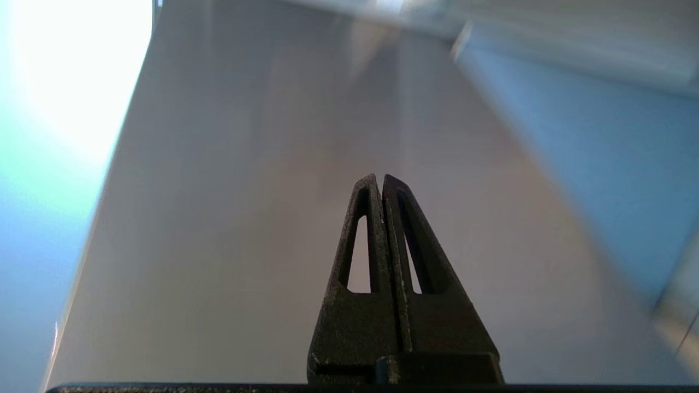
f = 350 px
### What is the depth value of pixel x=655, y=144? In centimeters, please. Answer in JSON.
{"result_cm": 66.6}

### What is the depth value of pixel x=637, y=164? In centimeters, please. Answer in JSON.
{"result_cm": 66.8}

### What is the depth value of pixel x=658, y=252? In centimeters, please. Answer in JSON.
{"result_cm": 78.6}

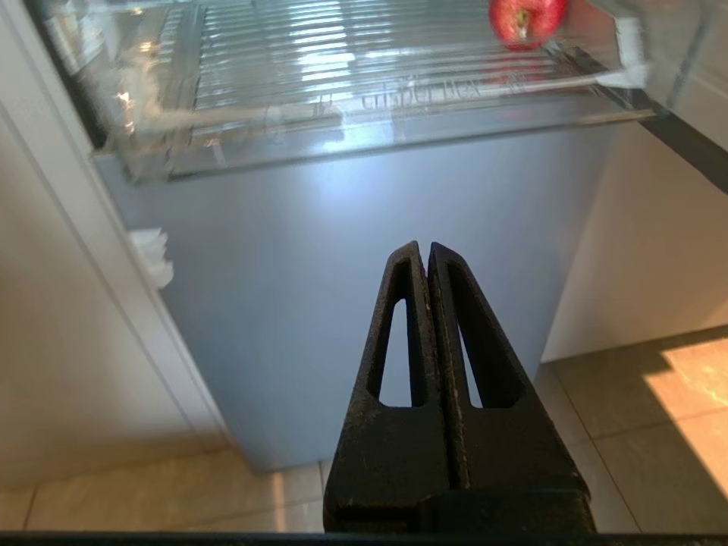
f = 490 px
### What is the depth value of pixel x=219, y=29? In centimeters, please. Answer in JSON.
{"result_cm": 54.8}

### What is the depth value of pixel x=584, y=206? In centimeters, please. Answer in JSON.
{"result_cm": 66.6}

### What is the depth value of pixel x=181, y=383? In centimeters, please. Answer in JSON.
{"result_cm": 88.8}

